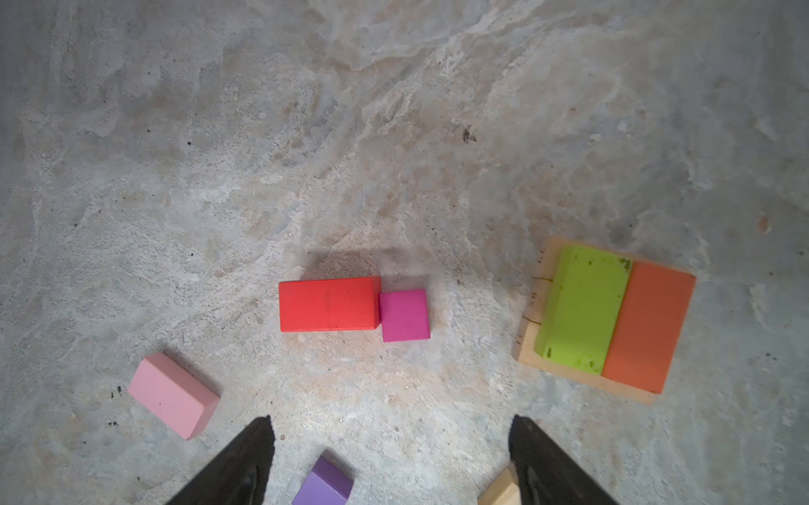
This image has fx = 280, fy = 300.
**An instruction says 'move ___ from the orange block @ <658, 288> to reach the magenta cube @ <403, 306>' in the camera's view. Which word would make it wrong, right or left?**
right

**If the magenta cube @ <403, 306> were nudged slightly leftward in the image, would it get farther sideways from the orange block @ <658, 288>?**
yes

**To place a caption next to the lime green block @ <582, 306> inside the gap between the lime green block @ <582, 306> and the gripper, should it sit to the right or left of the lime green block @ <582, 306>?**
left

